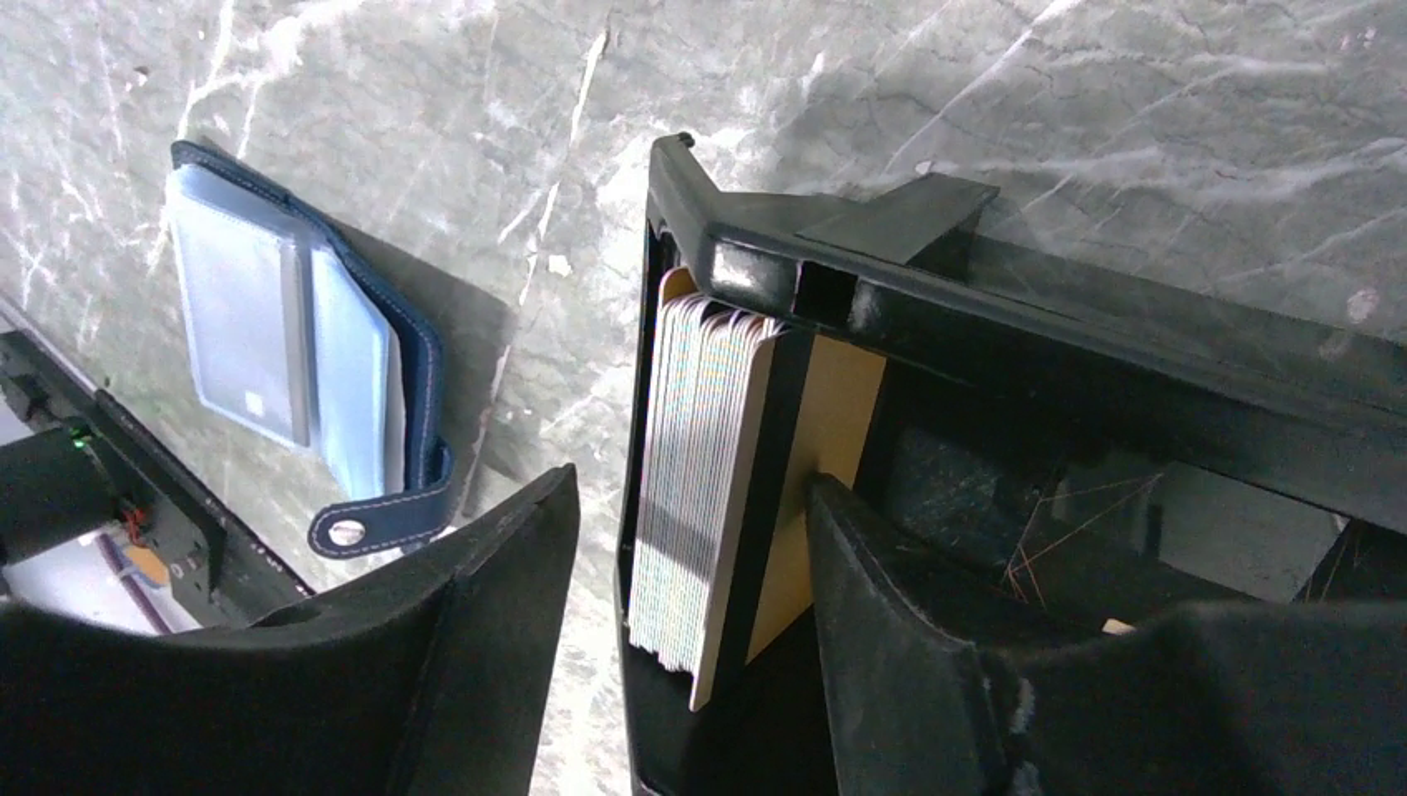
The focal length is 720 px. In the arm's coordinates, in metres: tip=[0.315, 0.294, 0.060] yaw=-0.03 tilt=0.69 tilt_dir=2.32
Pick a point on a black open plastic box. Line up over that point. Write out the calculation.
Black open plastic box: at (778, 231)
Where the gripper would land: (688, 485)
Gap right in the picture ≈ 0.031 m
Gap up in the picture ≈ 0.059 m
Picture right, in the arm's axes = (cos(yaw), sin(yaw)) = (cos(-0.03), sin(-0.03)) = (1.000, -0.030)
Picture up, in the arm's axes = (-sin(yaw), cos(yaw)) = (0.030, 1.000)
Move = gap right * picture right + gap up * picture up = 0.031 * (1.000, -0.030) + 0.059 * (0.030, 1.000) = (0.033, 0.058) m
Goal = tip + move = (0.315, 0.294) + (0.033, 0.058) = (0.348, 0.352) m
Length of the move = sqrt(0.033^2 + 0.058^2) = 0.067 m
Already lined up (within 0.02 m)? 0.067 >= 0.02, so no
